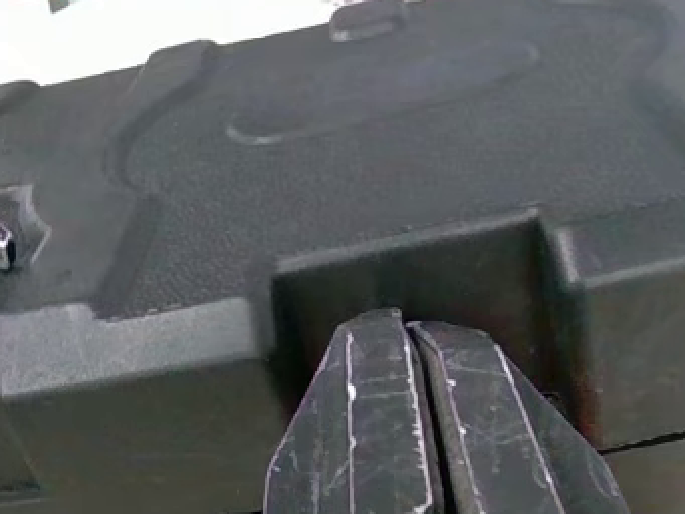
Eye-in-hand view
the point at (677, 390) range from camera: 10.0 centimeters
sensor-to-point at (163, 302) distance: 10.6 centimeters
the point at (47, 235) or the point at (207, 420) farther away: the point at (47, 235)
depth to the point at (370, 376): 8.3 centimeters
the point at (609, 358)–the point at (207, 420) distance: 5.2 centimeters
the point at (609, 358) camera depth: 9.7 centimeters
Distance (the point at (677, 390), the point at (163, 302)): 6.8 centimeters
